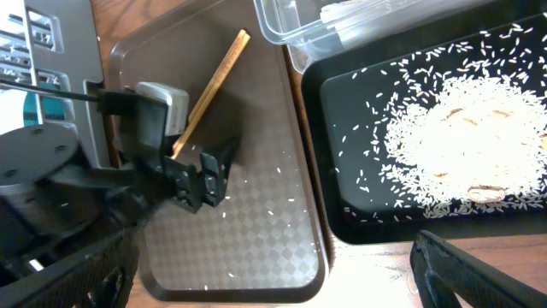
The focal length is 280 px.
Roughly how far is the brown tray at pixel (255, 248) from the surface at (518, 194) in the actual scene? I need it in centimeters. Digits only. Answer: 27.8
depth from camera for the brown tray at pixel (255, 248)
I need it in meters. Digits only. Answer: 0.355
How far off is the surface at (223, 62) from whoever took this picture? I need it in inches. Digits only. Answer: 14.5
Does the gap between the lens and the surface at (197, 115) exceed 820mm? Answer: Nope
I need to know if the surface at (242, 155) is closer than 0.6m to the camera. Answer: Yep
